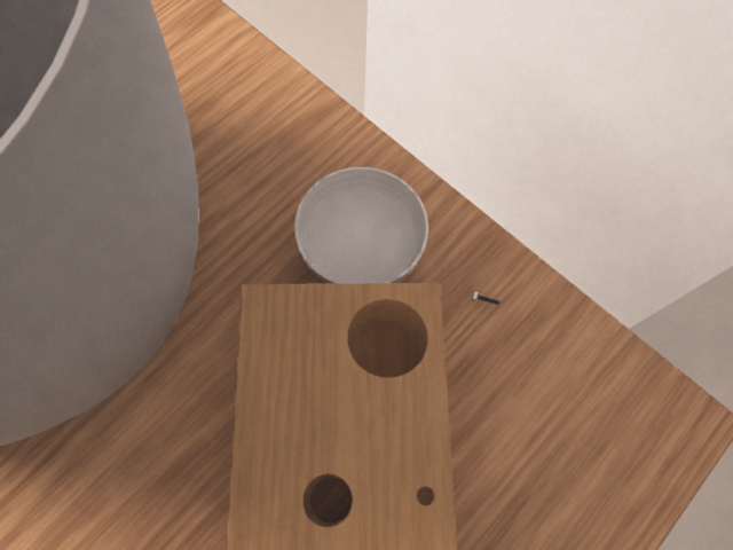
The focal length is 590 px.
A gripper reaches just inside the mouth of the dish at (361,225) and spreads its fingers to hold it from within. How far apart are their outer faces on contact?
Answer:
74 mm
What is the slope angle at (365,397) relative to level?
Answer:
0 degrees
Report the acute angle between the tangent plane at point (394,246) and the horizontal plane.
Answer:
0 degrees
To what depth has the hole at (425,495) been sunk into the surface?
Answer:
8 mm
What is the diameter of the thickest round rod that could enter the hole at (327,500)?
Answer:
23 mm
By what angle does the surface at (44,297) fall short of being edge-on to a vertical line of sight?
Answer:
1 degree
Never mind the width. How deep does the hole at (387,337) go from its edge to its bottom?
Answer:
41 mm
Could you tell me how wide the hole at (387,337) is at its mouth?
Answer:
40 mm
